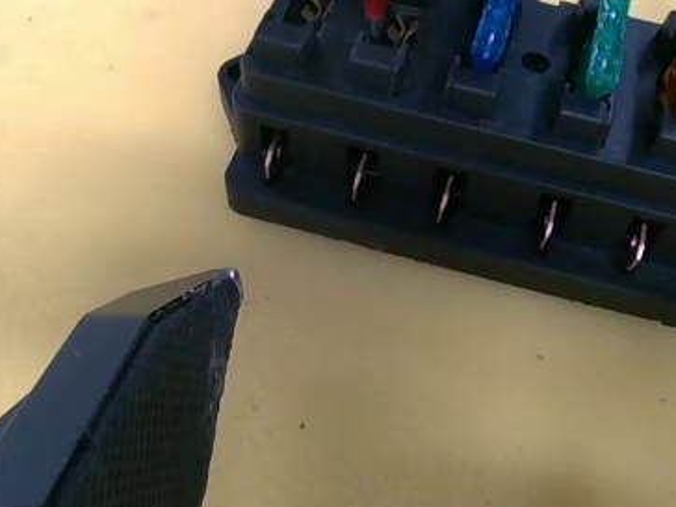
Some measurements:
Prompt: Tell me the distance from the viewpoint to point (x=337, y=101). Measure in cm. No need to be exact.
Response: Roughly 12 centimeters from the viewpoint.

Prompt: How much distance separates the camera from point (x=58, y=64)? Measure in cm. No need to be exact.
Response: Approximately 16 centimeters.

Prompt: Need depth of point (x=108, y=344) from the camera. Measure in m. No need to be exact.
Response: Roughly 0.07 meters from the viewpoint.

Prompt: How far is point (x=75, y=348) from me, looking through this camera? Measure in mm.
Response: 74 millimeters from the camera.

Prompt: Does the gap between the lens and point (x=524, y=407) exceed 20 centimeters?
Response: No.

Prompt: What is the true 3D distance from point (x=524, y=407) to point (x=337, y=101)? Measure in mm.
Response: Estimated: 60 millimeters.

